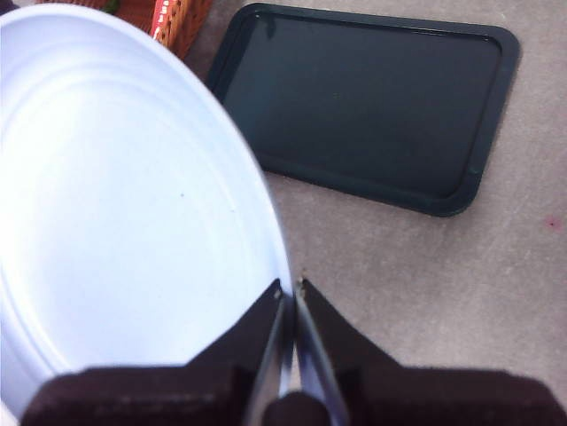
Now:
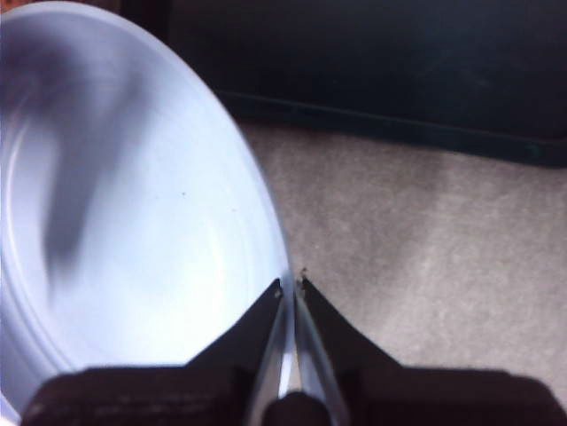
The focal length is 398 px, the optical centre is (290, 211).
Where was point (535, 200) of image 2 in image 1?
[428, 232]
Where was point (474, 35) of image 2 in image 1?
[401, 145]
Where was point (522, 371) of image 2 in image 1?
[417, 335]
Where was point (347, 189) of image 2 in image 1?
[324, 218]
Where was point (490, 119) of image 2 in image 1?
[407, 187]
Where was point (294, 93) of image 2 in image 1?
[300, 160]
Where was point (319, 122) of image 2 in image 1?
[312, 178]
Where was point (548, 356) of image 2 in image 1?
[433, 325]
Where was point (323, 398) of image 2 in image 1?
on the gripper
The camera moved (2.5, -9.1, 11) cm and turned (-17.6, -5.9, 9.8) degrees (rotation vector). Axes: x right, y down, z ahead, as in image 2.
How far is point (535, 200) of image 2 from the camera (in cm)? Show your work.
In image 1: (428, 232)
Lens distortion: small
Without the rotation = (428, 232) rotated by (17.6, 5.9, -9.8) degrees = (474, 76)
Parallax in y = 76 - 200 = -124 px
Pixels from centre = 76 - 211 = -135 px
Depth = (focal length * move down - pixels from centre * move ahead) / parallax = (398 * (-9.1) - (-135) * 11) / (-124) = (-3621.8 - (-1485)) / (-124) = -2136.8 / (-124) = 17.2 cm
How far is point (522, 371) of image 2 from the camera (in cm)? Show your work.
In image 1: (417, 335)
Lens distortion: small
Without the rotation = (417, 335) rotated by (17.6, 5.9, -9.8) degrees = (467, 185)
Parallax in y = 185 - 371 = -186 px
Pixels from centre = 185 - 211 = -26 px
Depth = (focal length * move down - pixels from centre * move ahead) / parallax = (398 * (-9.1) - (-26) * 11) / (-186) = (-3621.8 - (-286)) / (-186) = -3335.8 / (-186) = 17.9 cm
